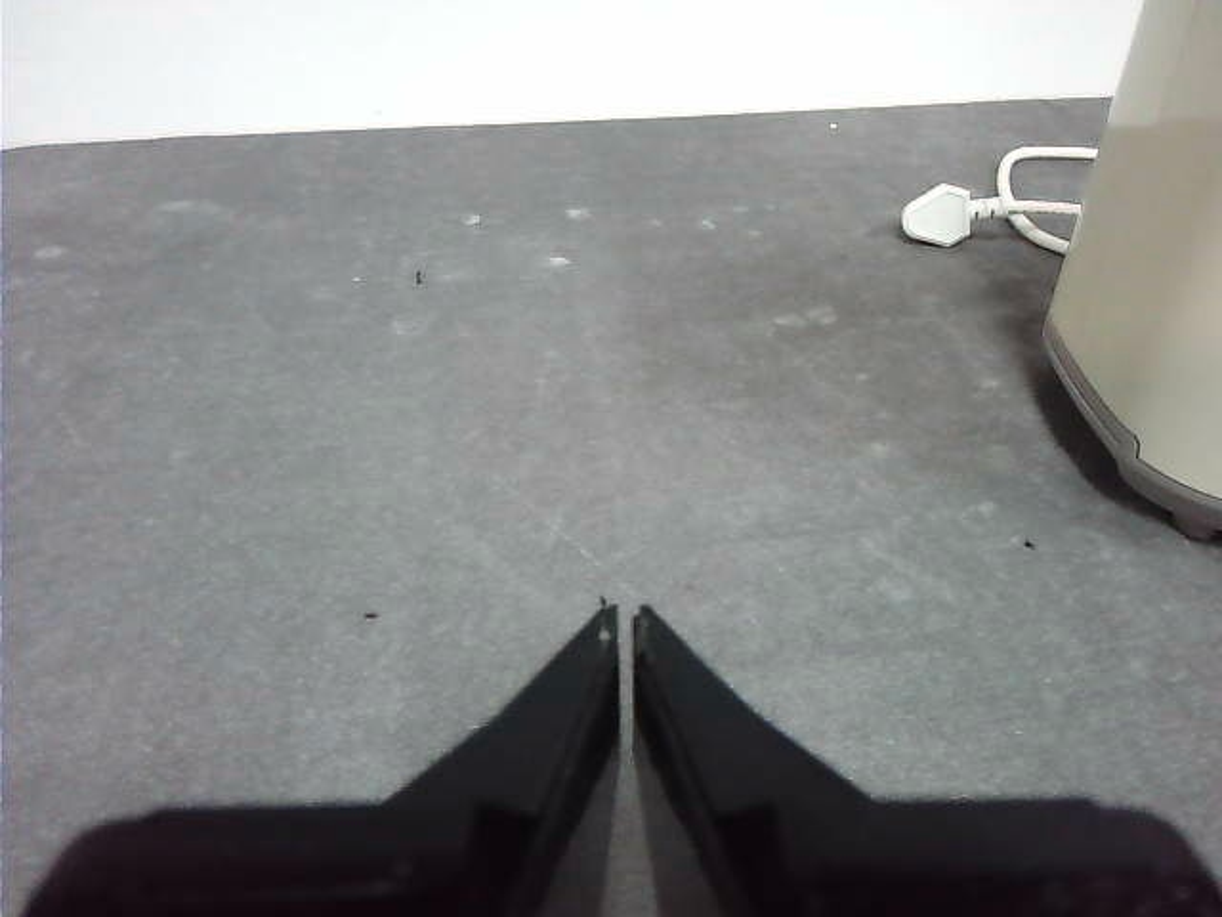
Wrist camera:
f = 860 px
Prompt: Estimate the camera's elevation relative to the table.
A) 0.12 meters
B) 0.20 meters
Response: B

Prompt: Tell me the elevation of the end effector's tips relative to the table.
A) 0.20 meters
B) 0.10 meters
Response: B

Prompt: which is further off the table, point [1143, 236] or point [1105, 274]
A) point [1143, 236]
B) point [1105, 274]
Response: A

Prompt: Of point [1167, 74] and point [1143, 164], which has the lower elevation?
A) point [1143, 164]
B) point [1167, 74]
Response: A

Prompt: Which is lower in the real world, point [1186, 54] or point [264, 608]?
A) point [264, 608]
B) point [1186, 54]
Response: A

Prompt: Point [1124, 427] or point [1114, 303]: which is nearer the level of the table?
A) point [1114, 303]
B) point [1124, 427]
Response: B

